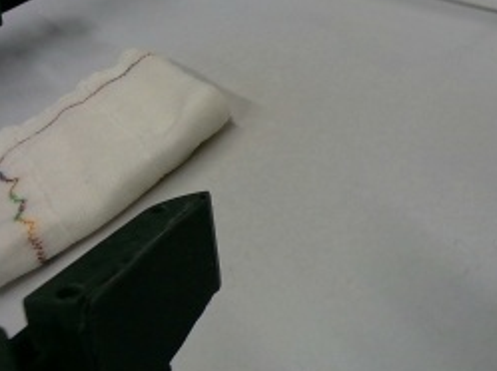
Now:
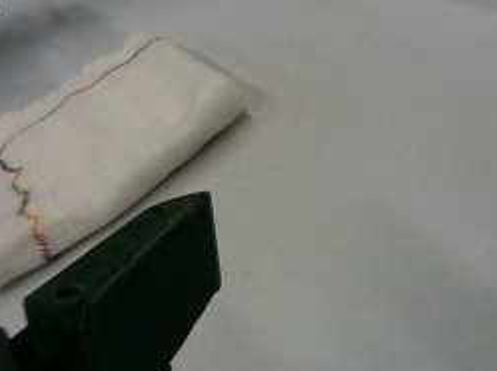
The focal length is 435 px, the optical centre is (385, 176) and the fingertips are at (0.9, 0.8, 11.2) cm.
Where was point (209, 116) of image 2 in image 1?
[197, 125]
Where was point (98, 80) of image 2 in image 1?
[93, 94]
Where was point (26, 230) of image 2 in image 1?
[22, 234]
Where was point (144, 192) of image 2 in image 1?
[136, 197]
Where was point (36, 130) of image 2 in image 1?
[33, 142]
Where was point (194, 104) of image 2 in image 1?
[182, 114]
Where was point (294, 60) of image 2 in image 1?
[278, 71]
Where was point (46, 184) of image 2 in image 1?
[42, 192]
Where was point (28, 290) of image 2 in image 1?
[26, 291]
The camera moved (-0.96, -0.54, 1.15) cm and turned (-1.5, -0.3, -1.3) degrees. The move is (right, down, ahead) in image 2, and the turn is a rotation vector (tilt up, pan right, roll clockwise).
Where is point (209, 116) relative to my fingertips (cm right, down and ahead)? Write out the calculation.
In image 1: (197, 125)
Lens distortion: small
Without the rotation = (197, 125) rotated by (1.5, 0.3, 1.3) degrees = (200, 109)
Disparity in x = 200 - 209 = -9 px, too small to triangulate
Estimated depth: about 20.9 cm
Right of the camera = (x - centre x) * depth / focal length = (209 - 385) * 20.9 / 435 = -8.5 cm
Down from the camera = (y - centre y) * depth / focal length = (116 - 176) * 20.9 / 435 = -2.9 cm
Offset = (right, down, depth) - fingertips = (-8.5, -2.9, 20.9) - (0.9, 0.8, 11.2) = (-9.4, -3.7, 9.7) cm
Is that point where the fingertips would close? no
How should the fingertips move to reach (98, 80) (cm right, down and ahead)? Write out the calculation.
In image 1: (93, 94)
Lens distortion: small
Without the rotation = (93, 94) rotated by (1.5, 0.3, 1.3) degrees = (97, 76)
Disparity in y = 76 - 80 = -4 px, too small to triangulate
Estimated depth: about 25.8 cm
Right of the camera: about -17.2 cm
Down from the camera: about -5.8 cm
Offset = (right, down, depth) - fingertips = (-17.2, -5.8, 25.8) - (0.9, 0.8, 11.2) = (-18.1, -6.6, 14.6) cm
Is that point where the fingertips would close? no
